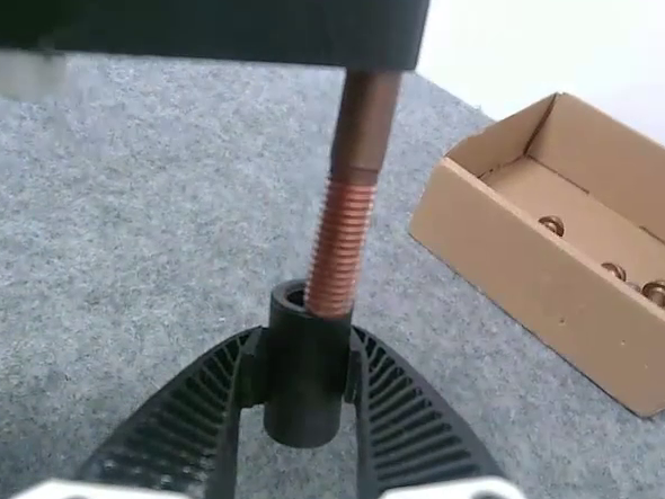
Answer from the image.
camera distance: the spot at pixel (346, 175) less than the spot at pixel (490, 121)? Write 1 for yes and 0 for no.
1
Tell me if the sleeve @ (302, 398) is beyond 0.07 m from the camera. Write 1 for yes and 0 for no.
1
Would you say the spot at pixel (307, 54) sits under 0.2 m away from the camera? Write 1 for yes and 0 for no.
1
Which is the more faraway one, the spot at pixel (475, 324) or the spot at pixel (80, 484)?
the spot at pixel (475, 324)
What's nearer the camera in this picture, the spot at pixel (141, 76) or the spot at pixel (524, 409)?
the spot at pixel (524, 409)
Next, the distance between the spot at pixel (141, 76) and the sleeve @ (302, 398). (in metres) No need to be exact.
about 0.38 m
